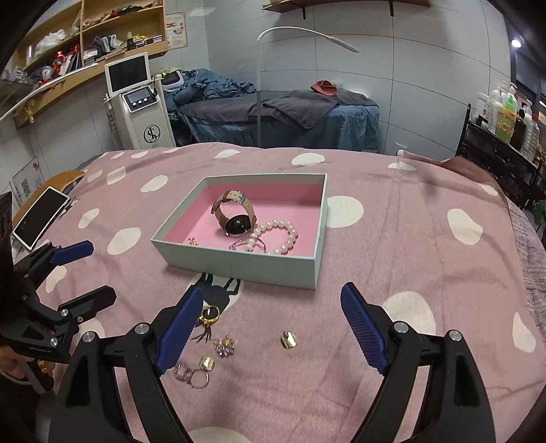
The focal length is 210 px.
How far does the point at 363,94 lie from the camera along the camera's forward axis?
1.019m

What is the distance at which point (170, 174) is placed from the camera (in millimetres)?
441

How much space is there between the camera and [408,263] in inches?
7.55

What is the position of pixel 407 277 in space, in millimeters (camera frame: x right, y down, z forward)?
(139, 49, 179)

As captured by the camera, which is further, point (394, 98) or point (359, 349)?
point (394, 98)

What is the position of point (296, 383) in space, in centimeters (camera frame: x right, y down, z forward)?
(1.8, 12.1, 13.2)

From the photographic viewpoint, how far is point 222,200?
0.251m

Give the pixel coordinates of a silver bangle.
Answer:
[247, 245]

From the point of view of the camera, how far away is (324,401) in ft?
0.377

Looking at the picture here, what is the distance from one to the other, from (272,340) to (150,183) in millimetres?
439

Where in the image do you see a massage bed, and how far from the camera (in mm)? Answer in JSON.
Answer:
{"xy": [278, 116], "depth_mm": 780}

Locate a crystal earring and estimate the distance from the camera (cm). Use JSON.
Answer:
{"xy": [224, 348], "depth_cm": 15.7}

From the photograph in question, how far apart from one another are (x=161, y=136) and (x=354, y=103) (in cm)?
127.3

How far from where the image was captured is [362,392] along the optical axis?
11.3 cm

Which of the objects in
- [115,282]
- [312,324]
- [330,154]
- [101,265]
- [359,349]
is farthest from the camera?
[330,154]

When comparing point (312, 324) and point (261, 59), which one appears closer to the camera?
point (312, 324)

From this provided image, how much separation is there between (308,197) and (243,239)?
4.39 inches

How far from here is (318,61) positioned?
3.646 ft

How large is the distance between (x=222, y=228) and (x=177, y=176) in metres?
0.238

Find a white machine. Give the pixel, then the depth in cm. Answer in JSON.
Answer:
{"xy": [143, 112], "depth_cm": 105.8}

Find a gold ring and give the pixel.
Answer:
[209,312]

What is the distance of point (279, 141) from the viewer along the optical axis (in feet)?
2.847

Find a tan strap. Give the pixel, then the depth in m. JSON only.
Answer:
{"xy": [248, 209], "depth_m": 0.258}
